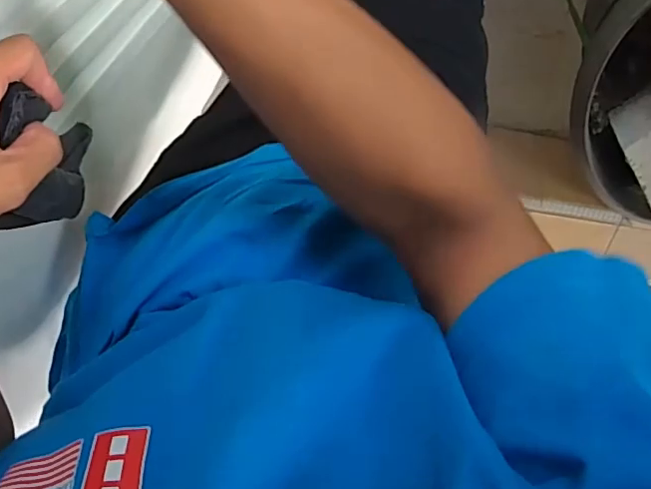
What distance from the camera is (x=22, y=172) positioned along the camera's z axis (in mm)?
246

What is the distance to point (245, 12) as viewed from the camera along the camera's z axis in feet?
0.816

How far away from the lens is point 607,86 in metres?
0.691

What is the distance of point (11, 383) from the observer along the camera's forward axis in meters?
0.474

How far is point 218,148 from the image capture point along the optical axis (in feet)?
1.931
